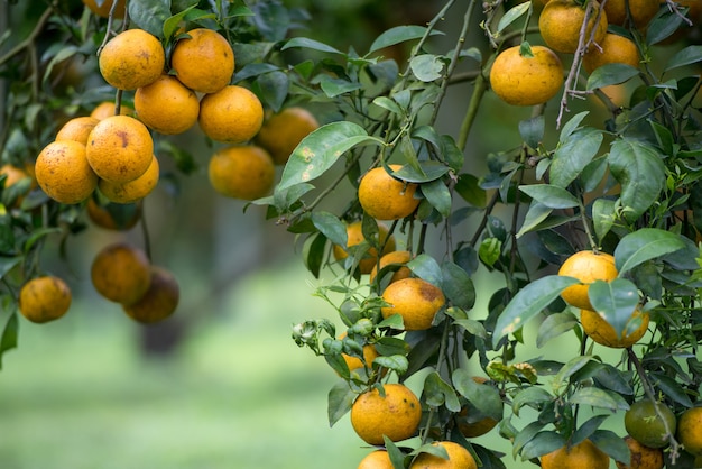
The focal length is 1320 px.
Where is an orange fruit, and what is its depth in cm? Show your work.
Position in the image: (526, 75)
Edge pixels: (490, 80), (562, 72)
Size in pixels = sqrt((562 - 490)**2 + (80 - 72)**2) = 72 px
True size ~ 6.4 cm
Depth = focal length * true size / size in pixels = 1320 * 6.4 / 72 = 117.3 cm
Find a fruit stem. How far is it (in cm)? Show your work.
Position in the image: (655, 402)
Edge pixels: (629, 347), (677, 456)
Size in pixels = sqrt((677 - 629)**2 + (456 - 347)**2) = 119 px
True size ~ 9.5 cm
Depth = focal length * true size / size in pixels = 1320 * 9.5 / 119 = 105.4 cm
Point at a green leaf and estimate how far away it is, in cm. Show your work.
Position in the image: (321, 152)
Edge pixels: (274, 194), (360, 126)
Size in pixels = sqrt((360 - 274)**2 + (194 - 126)**2) = 110 px
True size ~ 9.2 cm
Depth = focal length * true size / size in pixels = 1320 * 9.2 / 110 = 110.4 cm
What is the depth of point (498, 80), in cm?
117.3
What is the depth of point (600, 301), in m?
0.950
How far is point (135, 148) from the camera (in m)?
1.149
